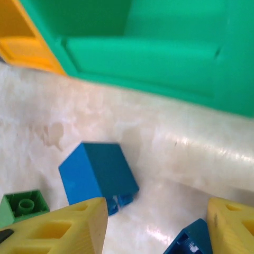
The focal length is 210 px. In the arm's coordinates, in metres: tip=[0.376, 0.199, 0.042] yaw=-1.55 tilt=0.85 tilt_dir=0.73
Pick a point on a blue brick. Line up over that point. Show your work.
Blue brick: at (98, 175)
Where the gripper would land: (190, 198)
Offset right in the picture ~ -0.043 m
Offset up in the picture ~ 0.013 m
Picture right, in the arm's axes = (cos(yaw), sin(yaw)) = (cos(-1.55), sin(-1.55)) = (0.021, -1.000)
Picture up, in the arm's axes = (-sin(yaw), cos(yaw)) = (1.000, 0.021)
Move = offset right * picture right + offset up * picture up = -0.043 * (0.021, -1.000) + 0.013 * (1.000, 0.021) = (0.012, 0.043) m
Target = tip + move = (0.376, 0.199) + (0.012, 0.043) = (0.388, 0.242) m
Distance to move = sqrt(0.012**2 + 0.043**2) = 0.045 m
Lined up to begin with (within 0.02 m)? 0.045 >= 0.02, so no
